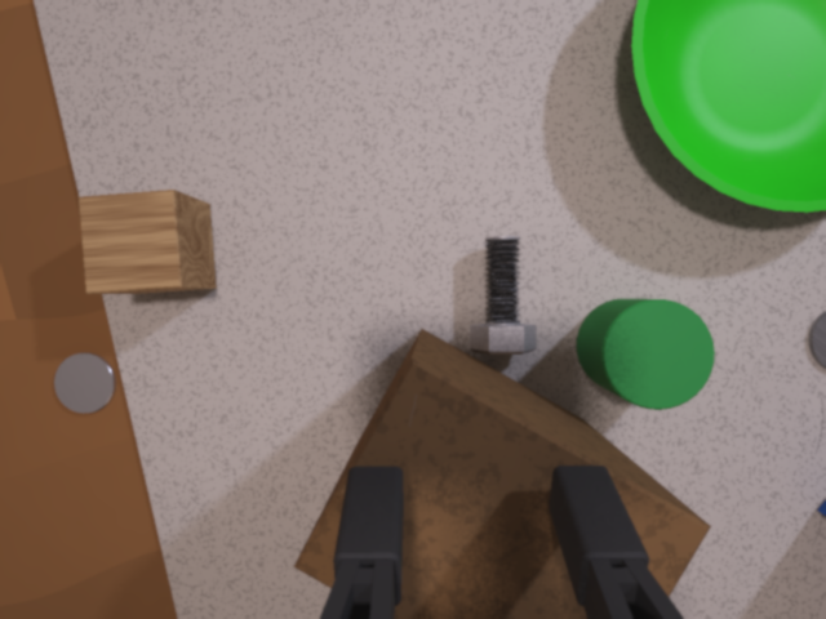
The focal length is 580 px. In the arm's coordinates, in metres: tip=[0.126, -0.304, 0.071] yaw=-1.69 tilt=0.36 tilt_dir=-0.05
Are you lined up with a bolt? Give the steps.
Bolt: pixel (502, 304)
Where the gripper would land: (474, 479)
Error right in the picture ~ 0.016 m
Error up in the picture ~ 0.030 m
Picture right, in the arm's axes = (cos(yaw), sin(yaw)) = (cos(-1.69), sin(-1.69)) = (-0.119, -0.993)
Picture up, in the arm's axes = (-sin(yaw), cos(yaw)) = (0.993, -0.119)
Move = error right * picture right + error up * picture up = 0.016 * (-0.119, -0.993) + 0.030 * (0.993, -0.119) = (0.028, -0.019) m
Goal = tip + move = (0.126, -0.304) + (0.028, -0.019) = (0.154, -0.323) m
Length of the move = sqrt(0.028**2 + (-0.019)**2) = 0.034 m
Lined up (within 0.02 m)? 0.034 >= 0.02, so no
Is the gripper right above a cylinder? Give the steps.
Cylinder: pixel (647, 351)
Where the gripper would land: (474, 479)
Error right in the picture ~ 0.054 m
Error up in the picture ~ 0.018 m
Picture right, in the arm's axes = (cos(yaw), sin(yaw)) = (cos(-1.69), sin(-1.69)) = (-0.119, -0.993)
Picture up, in the arm's axes = (-sin(yaw), cos(yaw)) = (0.993, -0.119)
Move = error right * picture right + error up * picture up = 0.054 * (-0.119, -0.993) + 0.018 * (0.993, -0.119) = (0.011, -0.056) m
Goal = tip + move = (0.126, -0.304) + (0.011, -0.056) = (0.137, -0.360) m
Length of the move = sqrt(0.011**2 + (-0.056)**2) = 0.057 m
Lined up (within 0.02 m)? 0.057 >= 0.02, so no
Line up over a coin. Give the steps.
Coin: pixel (85, 382)
Where the gripper would land: (474, 479)
Error right in the picture ~ -0.129 m
Error up in the picture ~ 0.004 m
Picture right, in the arm's axes = (cos(yaw), sin(yaw)) = (cos(-1.69), sin(-1.69)) = (-0.119, -0.993)
Picture up, in the arm's axes = (-sin(yaw), cos(yaw)) = (0.993, -0.119)
Move = error right * picture right + error up * picture up = -0.129 * (-0.119, -0.993) + 0.004 * (0.993, -0.119) = (0.019, 0.128) m
Goal = tip + move = (0.126, -0.304) + (0.019, 0.128) = (0.145, -0.176) m
Length of the move = sqrt(0.019**2 + 0.128**2) = 0.129 m
Lined up already (within 0.02 m)? 0.129 >= 0.02, so no
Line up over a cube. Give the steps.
Cube: pixel (146, 243)
Where the gripper would land: (474, 479)
Error right in the picture ~ -0.092 m
Error up in the picture ~ 0.049 m
Picture right, in the arm's axes = (cos(yaw), sin(yaw)) = (cos(-1.69), sin(-1.69)) = (-0.119, -0.993)
Picture up, in the arm's axes = (-sin(yaw), cos(yaw)) = (0.993, -0.119)
Move = error right * picture right + error up * picture up = -0.092 * (-0.119, -0.993) + 0.049 * (0.993, -0.119) = (0.060, 0.086) m
Goal = tip + move = (0.126, -0.304) + (0.060, 0.086) = (0.186, -0.218) m
Length of the move = sqrt(0.060**2 + 0.086**2) = 0.105 m
Lined up already (within 0.02 m)? 0.105 >= 0.02, so no
